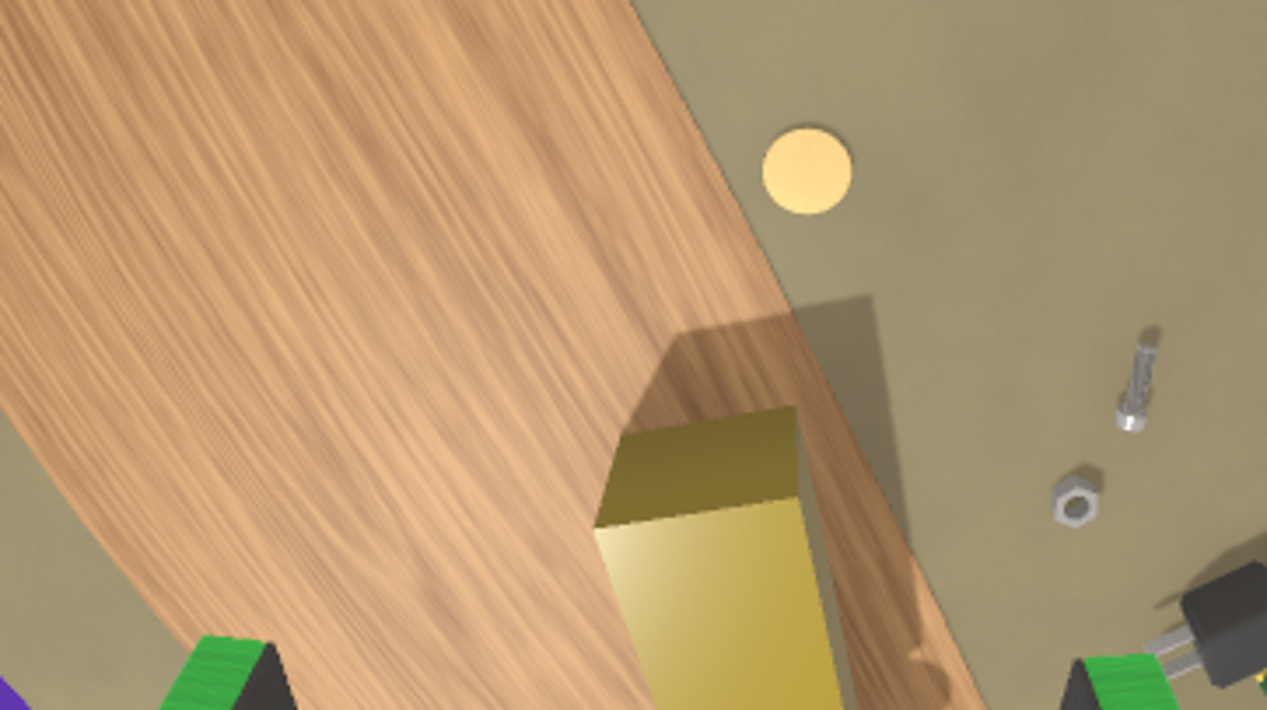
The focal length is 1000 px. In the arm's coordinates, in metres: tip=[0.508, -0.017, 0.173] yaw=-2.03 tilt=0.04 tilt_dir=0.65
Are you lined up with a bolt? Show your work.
Bolt: pixel (1135, 393)
Where the gripper would land: (725, 290)
Gap right in the picture ≈ 0.114 m
Gap up in the picture ≈ -0.023 m
Picture right, in the arm's axes = (cos(yaw), sin(yaw)) = (cos(-2.03), sin(-2.03)) = (-0.443, -0.896)
Picture up, in the arm's axes = (-sin(yaw), cos(yaw)) = (0.896, -0.443)
Move = gap right × picture right + gap up × picture up = 0.114 × (-0.443, -0.896) + (-0.023) × (0.896, -0.443) = (-0.071, -0.092) m
Goal = tip + move = (0.508, -0.017) + (-0.071, -0.092) = (0.437, -0.109) m
Length of the move = √((-0.071)² + (-0.092)²) = 0.116 m
Lined up (within 0.02 m)? 0.116 ≥ 0.02, so no
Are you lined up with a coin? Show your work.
Coin: pixel (806, 169)
Where the gripper would land: (725, 290)
Gap right in the picture ≈ 0.020 m
Gap up in the picture ≈ 0.033 m
Picture right, in the arm's axes = (cos(yaw), sin(yaw)) = (cos(-2.03), sin(-2.03)) = (-0.443, -0.896)
Picture up, in the arm's axes = (-sin(yaw), cos(yaw)) = (0.896, -0.443)
Move = gap right × picture right + gap up × picture up = 0.020 × (-0.443, -0.896) + 0.033 × (0.896, -0.443) = (0.021, -0.033) m
Goal = tip + move = (0.508, -0.017) + (0.021, -0.033) = (0.529, -0.050) m
Length of the move = √(0.021² + (-0.033)²) = 0.039 m
Lined up (within 0.02 m)? 0.039 ≥ 0.02, so no
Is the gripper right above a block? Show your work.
Block: pixel (736, 617)
Where the gripper would land: (725, 290)
Gap right in the picture ≈ 0.005 m
Gap up in the picture ≈ -0.069 m
Picture right, in the arm's axes = (cos(yaw), sin(yaw)) = (cos(-2.03), sin(-2.03)) = (-0.443, -0.896)
Picture up, in the arm's axes = (-sin(yaw), cos(yaw)) = (0.896, -0.443)
Move = gap right × picture right + gap up × picture up = 0.005 × (-0.443, -0.896) + (-0.069) × (0.896, -0.443) = (-0.064, 0.026) m
Goal = tip + move = (0.508, -0.017) + (-0.064, 0.026) = (0.444, 0.009) m
Length of the move = √((-0.064)² + 0.026²) = 0.069 m
Lined up (within 0.02 m)? 0.069 ≥ 0.02, so no
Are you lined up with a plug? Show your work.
Plug: pixel (1233, 627)
Where the gripper would land: (725, 290)
Gap right in the picture ≈ 0.157 m
Gap up in the picture ≈ -0.092 m
Picture right, in the arm's axes = (cos(yaw), sin(yaw)) = (cos(-2.03), sin(-2.03)) = (-0.443, -0.896)
Picture up, in the arm's axes = (-sin(yaw), cos(yaw)) = (0.896, -0.443)
Move = gap right × picture right + gap up × picture up = 0.157 × (-0.443, -0.896) + (-0.092) × (0.896, -0.443) = (-0.152, -0.100) m
Goal = tip + move = (0.508, -0.017) + (-0.152, -0.100) = (0.356, -0.117) m
Length of the move = √((-0.152)² + (-0.100)²) = 0.182 m
Lined up (within 0.02 m)? 0.182 ≥ 0.02, so no
